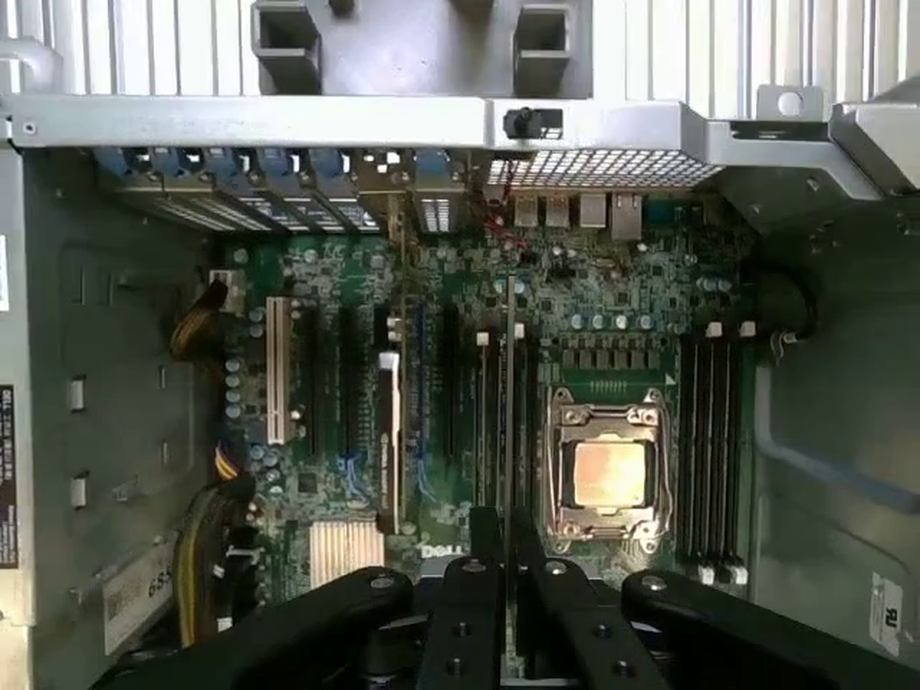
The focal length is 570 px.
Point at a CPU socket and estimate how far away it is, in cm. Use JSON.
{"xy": [608, 492], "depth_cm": 34.0}
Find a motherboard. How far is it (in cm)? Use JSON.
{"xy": [554, 367], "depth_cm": 34.2}
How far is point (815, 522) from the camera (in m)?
0.288
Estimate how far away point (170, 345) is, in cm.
29.0
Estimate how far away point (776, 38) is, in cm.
35.8
